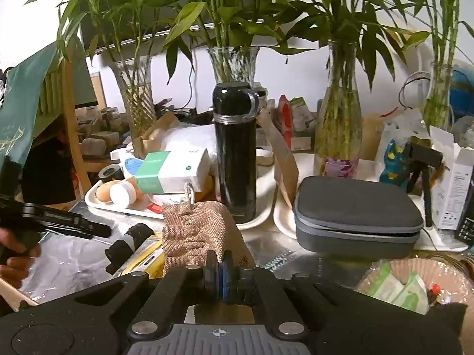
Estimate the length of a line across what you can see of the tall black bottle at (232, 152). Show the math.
True size ~ 5.9 cm
Edge pixels: (217, 152), (255, 152)
Size in the image = 255 - 217 = 38 px
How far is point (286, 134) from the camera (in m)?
0.793
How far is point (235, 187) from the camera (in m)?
0.419
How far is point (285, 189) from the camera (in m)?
0.419
